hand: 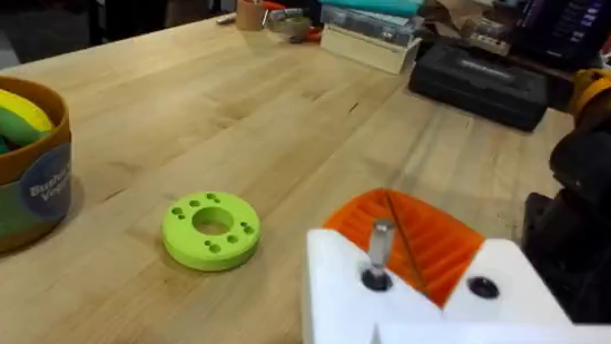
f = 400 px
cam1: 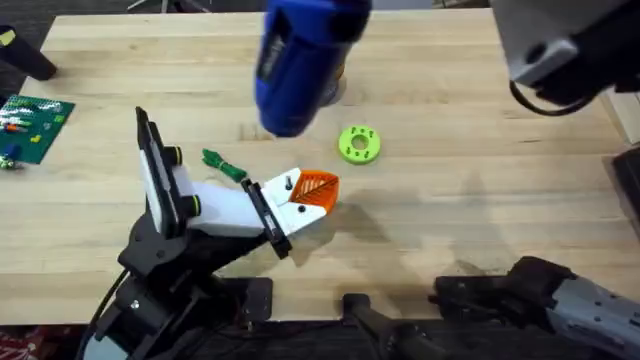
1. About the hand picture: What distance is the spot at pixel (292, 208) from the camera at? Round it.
40 centimetres
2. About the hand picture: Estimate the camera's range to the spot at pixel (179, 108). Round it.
51 centimetres
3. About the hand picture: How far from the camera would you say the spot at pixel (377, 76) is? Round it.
72 centimetres
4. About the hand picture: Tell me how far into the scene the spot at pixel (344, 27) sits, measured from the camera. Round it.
76 centimetres
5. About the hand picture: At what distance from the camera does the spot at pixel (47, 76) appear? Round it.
51 centimetres
